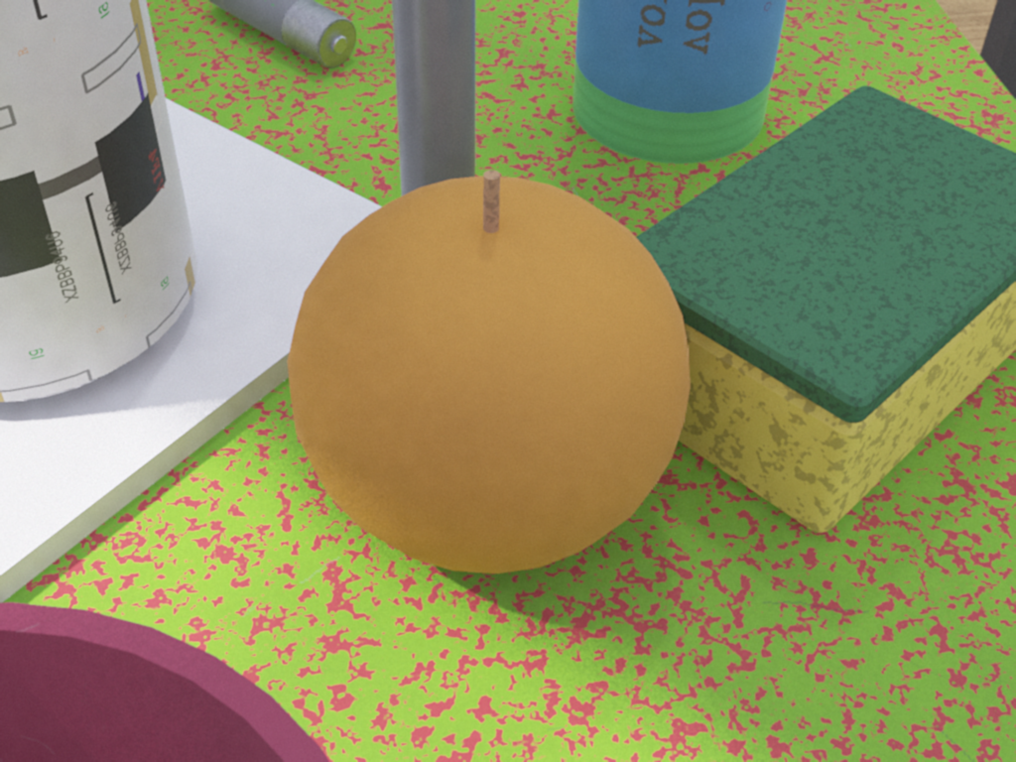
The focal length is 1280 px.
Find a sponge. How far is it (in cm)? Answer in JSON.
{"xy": [841, 298], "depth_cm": 23.2}
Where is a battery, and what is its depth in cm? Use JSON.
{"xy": [299, 27], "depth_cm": 34.6}
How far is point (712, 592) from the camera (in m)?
0.23
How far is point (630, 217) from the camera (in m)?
0.31
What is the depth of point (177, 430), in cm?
24.7
